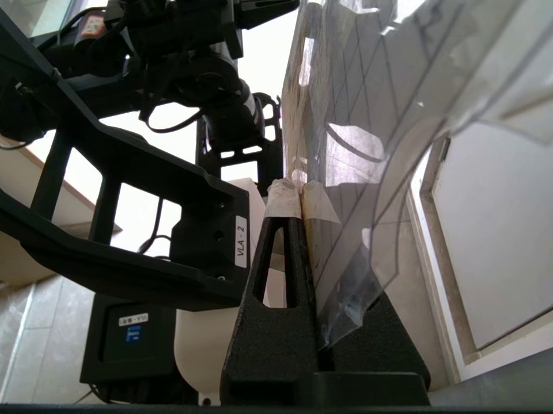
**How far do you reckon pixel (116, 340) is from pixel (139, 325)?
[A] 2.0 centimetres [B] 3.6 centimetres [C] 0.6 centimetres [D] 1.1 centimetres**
[B] 3.6 centimetres

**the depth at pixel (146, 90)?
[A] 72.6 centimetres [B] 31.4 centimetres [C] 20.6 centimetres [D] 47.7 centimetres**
[D] 47.7 centimetres

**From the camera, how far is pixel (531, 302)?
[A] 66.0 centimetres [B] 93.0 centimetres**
[A] 66.0 centimetres

